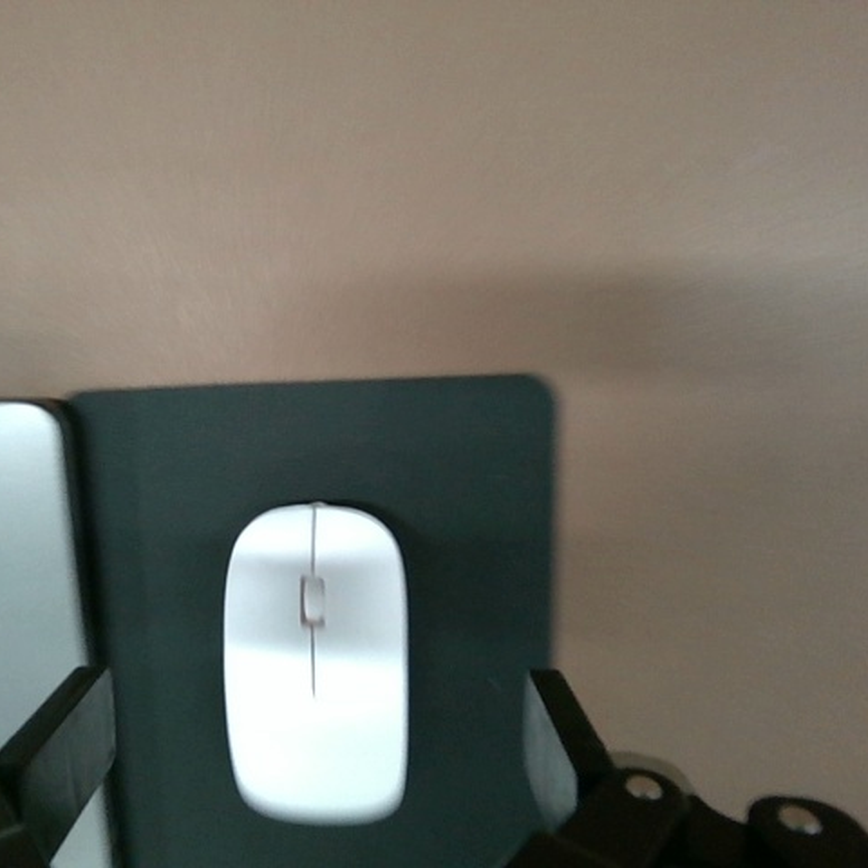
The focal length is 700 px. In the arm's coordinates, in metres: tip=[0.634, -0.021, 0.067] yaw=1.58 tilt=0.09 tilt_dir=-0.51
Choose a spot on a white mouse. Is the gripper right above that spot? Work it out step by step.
White mouse: at (313, 595)
Spot straight below the gripper: (335, 616)
Gap right in the image ≈ -0.007 m
Gap up in the image ≈ 0.007 m
Image right, in the arm's axes = (cos(yaw), sin(yaw)) = (cos(1.58), sin(1.58)) = (-0.009, 1.000)
Image up, in the arm's axes = (-sin(yaw), cos(yaw)) = (-1.000, -0.009)
Move = gap right × image right + gap up × image up = -0.007 × (-0.009, 1.000) + 0.007 × (-1.000, -0.009) = (-0.007, -0.007) m
Target = tip + move = (0.634, -0.021) + (-0.007, -0.007) = (0.627, -0.028) m
Distance to move = √((-0.007)² + (-0.007)²) = 0.010 m
Lined up (within 0.02 m)? 0.010 < 0.02, so yes
